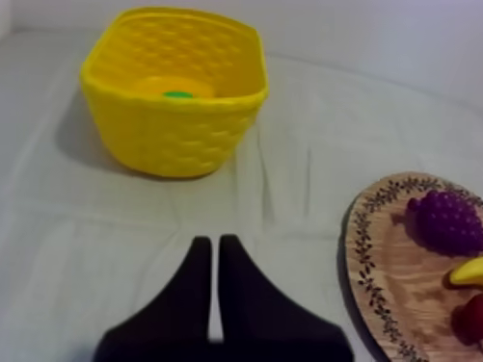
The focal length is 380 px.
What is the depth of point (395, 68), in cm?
65.9
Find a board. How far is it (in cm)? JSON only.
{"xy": [379, 279], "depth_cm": 35.5}
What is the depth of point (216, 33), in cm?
49.1
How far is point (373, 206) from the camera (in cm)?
42.5
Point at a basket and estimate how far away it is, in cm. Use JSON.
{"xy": [175, 136], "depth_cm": 36.9}
